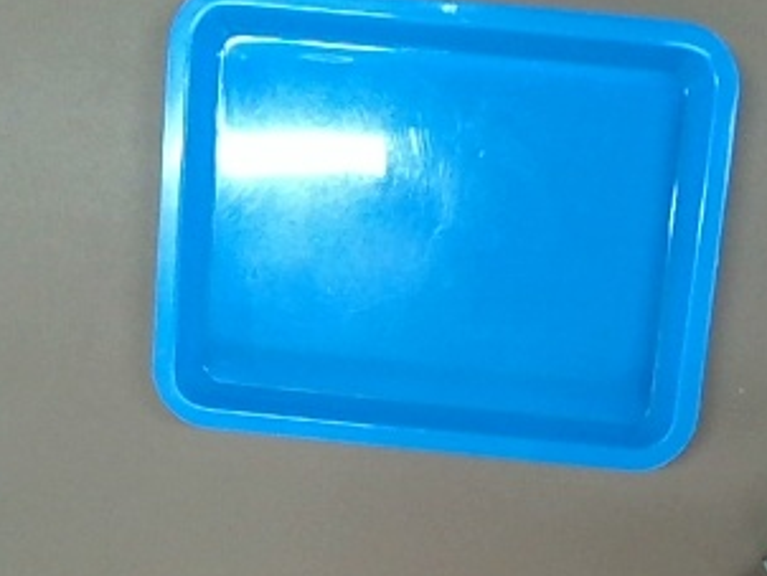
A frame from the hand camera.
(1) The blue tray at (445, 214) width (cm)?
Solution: roughly 33.1 cm
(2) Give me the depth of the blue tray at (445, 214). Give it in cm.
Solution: It's 61.0 cm away.
